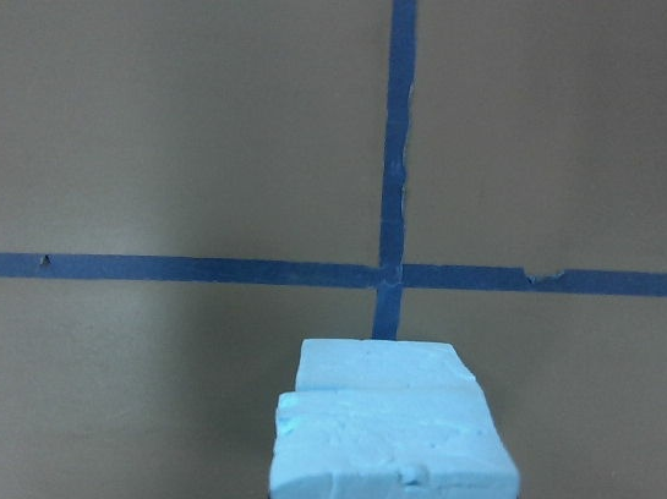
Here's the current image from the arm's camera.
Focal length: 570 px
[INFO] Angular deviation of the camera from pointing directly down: 6°
